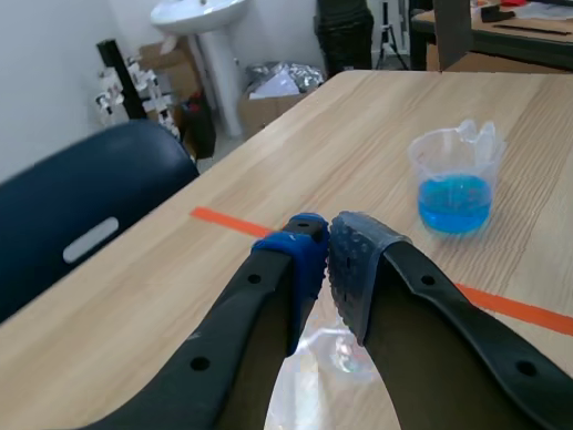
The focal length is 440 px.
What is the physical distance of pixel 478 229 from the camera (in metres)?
0.473

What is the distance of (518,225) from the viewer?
18.31 inches

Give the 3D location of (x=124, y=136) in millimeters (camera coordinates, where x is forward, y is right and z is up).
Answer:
(768, -283, 136)

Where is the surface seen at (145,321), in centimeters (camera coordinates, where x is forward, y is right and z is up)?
(45.9, -15.0, -11.4)

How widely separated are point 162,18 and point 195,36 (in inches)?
10.33

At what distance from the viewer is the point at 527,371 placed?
6.5 cm

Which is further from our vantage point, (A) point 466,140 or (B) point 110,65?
(B) point 110,65

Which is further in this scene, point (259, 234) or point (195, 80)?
point (195, 80)

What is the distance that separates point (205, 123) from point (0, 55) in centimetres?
106.1

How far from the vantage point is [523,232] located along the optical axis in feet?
1.495

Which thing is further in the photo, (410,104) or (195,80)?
(195,80)

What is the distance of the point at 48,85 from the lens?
191.3 centimetres

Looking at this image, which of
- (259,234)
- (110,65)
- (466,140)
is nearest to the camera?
(466,140)

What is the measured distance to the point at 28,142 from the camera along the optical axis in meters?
1.834

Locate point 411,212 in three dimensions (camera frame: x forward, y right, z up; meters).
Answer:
(0.523, 0.150, 0.003)

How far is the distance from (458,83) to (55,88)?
1.786 metres

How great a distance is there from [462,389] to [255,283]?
0.044 meters

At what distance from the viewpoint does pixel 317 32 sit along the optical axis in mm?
2537

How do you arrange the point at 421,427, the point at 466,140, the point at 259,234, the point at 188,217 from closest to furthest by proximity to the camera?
the point at 421,427
the point at 466,140
the point at 259,234
the point at 188,217

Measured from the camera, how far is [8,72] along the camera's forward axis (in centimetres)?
175.1

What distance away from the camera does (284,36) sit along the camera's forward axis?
8.766ft

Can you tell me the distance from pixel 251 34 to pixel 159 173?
81.43 inches

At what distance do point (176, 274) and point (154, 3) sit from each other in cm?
231.3
